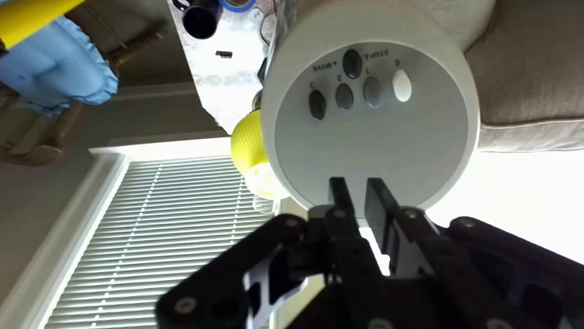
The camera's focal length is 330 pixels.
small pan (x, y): small pan not found
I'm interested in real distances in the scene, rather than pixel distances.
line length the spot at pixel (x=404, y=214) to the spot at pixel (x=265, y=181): 54.2cm
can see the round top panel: yes
